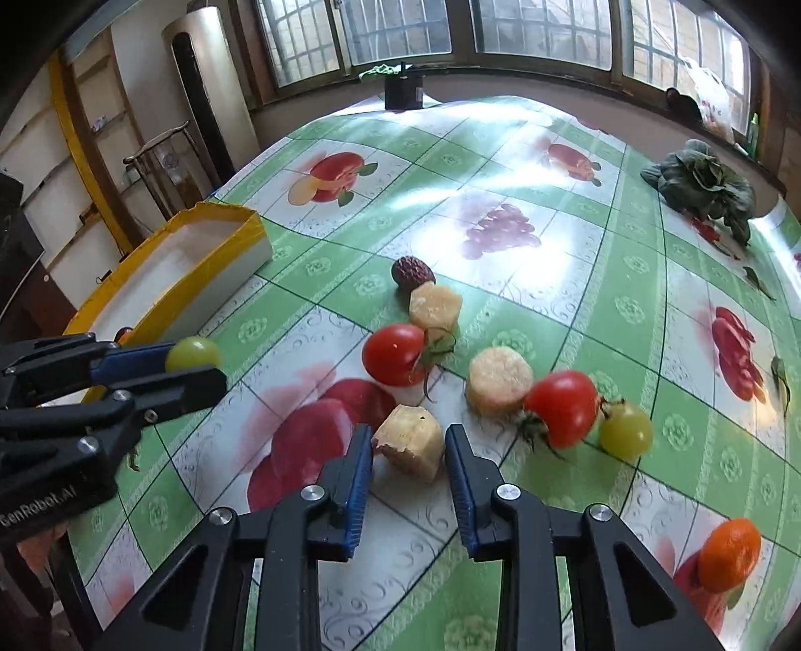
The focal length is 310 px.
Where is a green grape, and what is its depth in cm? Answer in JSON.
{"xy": [626, 431], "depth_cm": 9.9}
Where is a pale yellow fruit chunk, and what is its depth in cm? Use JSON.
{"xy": [411, 451], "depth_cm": 10.3}
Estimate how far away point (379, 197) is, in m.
0.264
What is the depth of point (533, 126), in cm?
30.1
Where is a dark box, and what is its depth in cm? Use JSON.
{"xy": [403, 93], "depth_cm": 32.6}
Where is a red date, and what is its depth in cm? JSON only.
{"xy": [413, 273], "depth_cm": 17.1}
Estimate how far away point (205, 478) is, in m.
0.128
